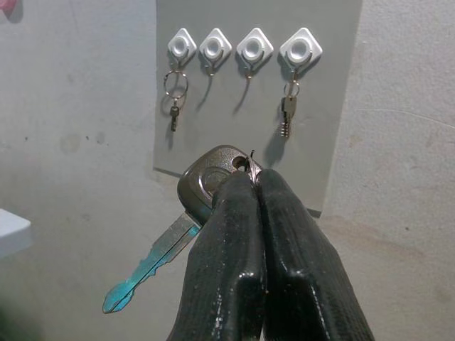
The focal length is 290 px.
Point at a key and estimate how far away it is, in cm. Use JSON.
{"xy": [288, 101], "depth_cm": 35.6}
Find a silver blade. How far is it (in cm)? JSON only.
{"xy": [183, 229], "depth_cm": 11.0}
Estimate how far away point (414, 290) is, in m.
0.336
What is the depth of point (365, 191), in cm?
34.1
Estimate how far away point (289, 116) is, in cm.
36.0
